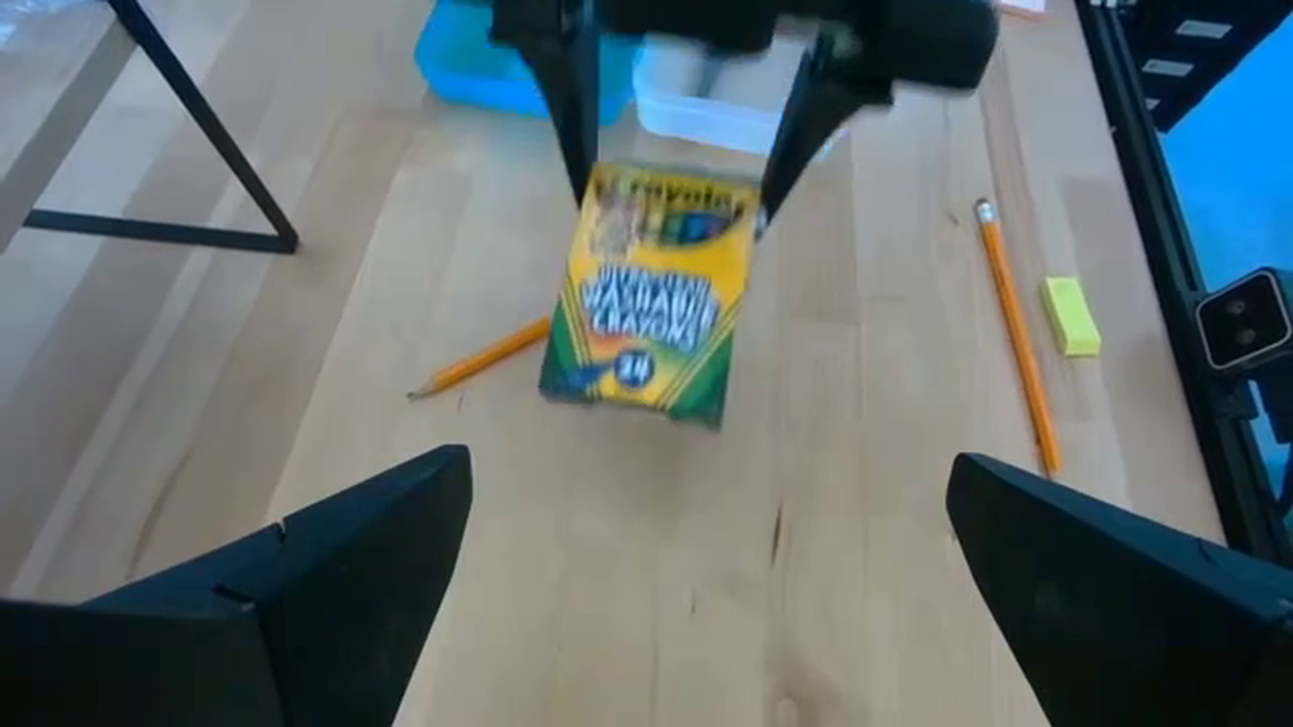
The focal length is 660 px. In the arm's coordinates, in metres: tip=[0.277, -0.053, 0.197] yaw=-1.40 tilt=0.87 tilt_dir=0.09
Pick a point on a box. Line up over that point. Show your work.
Box: pixel (651, 293)
Going straight down, the gripper lands at: (635, 642)
Gap right in the image ~ -0.001 m
Gap up in the image ~ 0.111 m
Image right, in the arm's axes = (cos(yaw), sin(yaw)) = (cos(-1.40), sin(-1.40)) = (0.170, -0.985)
Image up, in the arm's axes = (-sin(yaw), cos(yaw)) = (0.985, 0.170)
Move = gap right * image right + gap up * image up = -0.001 * (0.170, -0.985) + 0.111 * (0.985, 0.170) = (0.109, 0.020) m
New position = tip + move = (0.277, -0.053) + (0.109, 0.020) = (0.386, -0.033) m
Distance to move = sqrt(0.109**2 + 0.020**2) = 0.111 m
Lined up before the move (within 0.02 m)? 0.111 >= 0.02, so no
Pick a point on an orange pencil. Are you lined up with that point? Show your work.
Orange pencil: pixel (481, 360)
Going straight down, the gripper lands at: (635, 642)
Gap right in the image ~ -0.081 m
Gap up in the image ~ 0.135 m
Image right, in the arm's axes = (cos(yaw), sin(yaw)) = (cos(-1.40), sin(-1.40)) = (0.170, -0.985)
Image up, in the arm's axes = (-sin(yaw), cos(yaw)) = (0.985, 0.170)
Move = gap right * image right + gap up * image up = -0.081 * (0.170, -0.985) + 0.135 * (0.985, 0.170) = (0.119, 0.103) m
New position = tip + move = (0.277, -0.053) + (0.119, 0.103) = (0.396, 0.050) m
Distance to move = sqrt(0.119**2 + 0.103**2) = 0.157 m
Lined up (within 0.02 m)? 0.157 >= 0.02, so no
